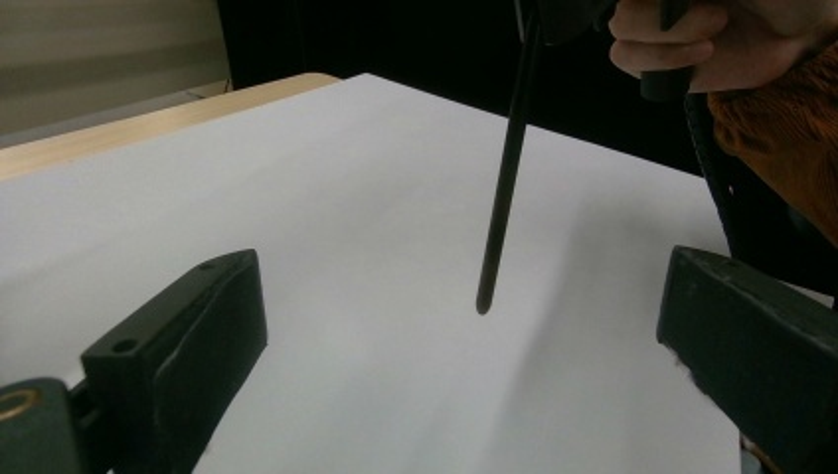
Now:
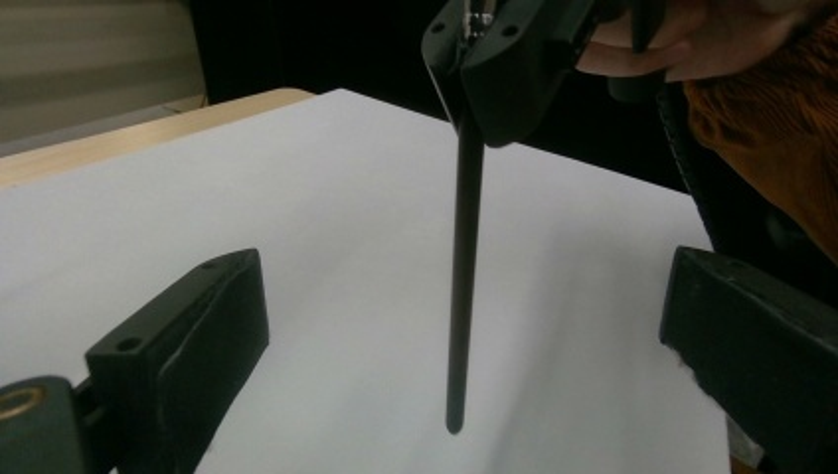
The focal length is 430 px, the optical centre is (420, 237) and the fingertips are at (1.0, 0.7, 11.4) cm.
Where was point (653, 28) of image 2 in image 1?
[676, 8]
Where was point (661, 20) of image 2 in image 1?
[685, 8]
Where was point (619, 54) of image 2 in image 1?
[650, 48]
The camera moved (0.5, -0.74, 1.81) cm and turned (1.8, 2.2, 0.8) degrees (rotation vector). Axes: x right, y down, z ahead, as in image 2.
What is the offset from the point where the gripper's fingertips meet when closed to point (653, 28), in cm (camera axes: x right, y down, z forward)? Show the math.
Same point in image 1: (676, 8)
Lens distortion: small
With the camera's turn undone = (676, 8) rotated by (-1.8, -2.2, -0.8) degrees = (647, 26)
Shift in x = 647 - 653 = -6 px, too small to triangulate
Estimated depth ≈ 13.3 cm
Right of the camera = (x - centre x) · depth / focal length = (653 - 420) · 13.3 / 430 = 7.2 cm
Down from the camera = (y - centre y) · depth / focal length = (28 - 237) · 13.3 / 430 = -6.5 cm
From the fingertips = (right, down, depth) - fingertips = (7.2, -6.5, 13.3) - (1.0, 0.7, 11.4) = (6.2, -7.2, 1.9) cm
Would closing now pinch that exact spot? no
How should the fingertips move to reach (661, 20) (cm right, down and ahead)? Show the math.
Same point in image 1: (685, 8)
Lens distortion: small
With the camera's turn undone = (685, 8) rotated by (-1.8, -2.2, -0.8) degrees = (656, 26)
Shift in y = 26 - 20 = 6 px, too small to triangulate
Estimated depth ≈ 13.7 cm
Right of the camera = (x - centre x) · depth / focal length = (661 - 420) · 13.7 / 430 = 7.7 cm
Down from the camera = (y - centre y) · depth / focal length = (20 - 237) · 13.7 / 430 = -6.9 cm
From the fingertips = (right, down, depth) - fingertips = (7.7, -6.9, 13.7) - (1.0, 0.7, 11.4) = (6.7, -7.6, 2.3) cm
Would closing now pinch that exact spot? no
